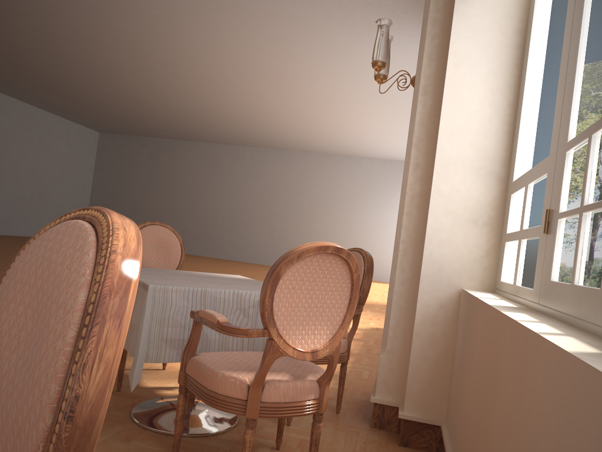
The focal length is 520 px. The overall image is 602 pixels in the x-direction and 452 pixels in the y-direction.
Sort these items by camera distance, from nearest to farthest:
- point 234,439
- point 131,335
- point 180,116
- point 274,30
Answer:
point 131,335
point 234,439
point 274,30
point 180,116

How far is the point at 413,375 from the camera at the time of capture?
2.54 metres

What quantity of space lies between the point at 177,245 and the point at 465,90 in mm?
1962

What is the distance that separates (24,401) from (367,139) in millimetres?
14246

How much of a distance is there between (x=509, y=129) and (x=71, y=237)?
2.26 metres

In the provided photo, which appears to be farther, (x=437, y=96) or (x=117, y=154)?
(x=117, y=154)

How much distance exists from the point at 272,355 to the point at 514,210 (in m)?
1.28

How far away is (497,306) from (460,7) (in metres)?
1.66

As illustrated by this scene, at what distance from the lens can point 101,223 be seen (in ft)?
2.36

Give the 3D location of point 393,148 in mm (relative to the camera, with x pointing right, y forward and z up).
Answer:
(2697, 15282, 2452)

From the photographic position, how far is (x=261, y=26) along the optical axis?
7.68m

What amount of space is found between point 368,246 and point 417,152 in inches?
570

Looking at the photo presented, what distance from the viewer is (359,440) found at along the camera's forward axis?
2.54 meters

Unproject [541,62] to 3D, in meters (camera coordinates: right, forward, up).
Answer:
(0.97, 2.11, 0.69)

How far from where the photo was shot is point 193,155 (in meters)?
18.5

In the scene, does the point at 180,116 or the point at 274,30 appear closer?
the point at 274,30

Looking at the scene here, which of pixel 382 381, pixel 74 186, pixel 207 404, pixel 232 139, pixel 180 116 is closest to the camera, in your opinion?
pixel 207 404

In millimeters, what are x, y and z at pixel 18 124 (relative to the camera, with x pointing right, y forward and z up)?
(-8371, 15449, 3193)

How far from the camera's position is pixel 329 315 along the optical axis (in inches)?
72.9

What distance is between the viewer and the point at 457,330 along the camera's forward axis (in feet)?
8.05

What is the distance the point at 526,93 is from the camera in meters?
2.36

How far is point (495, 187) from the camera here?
250cm

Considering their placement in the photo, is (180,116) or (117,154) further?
(117,154)
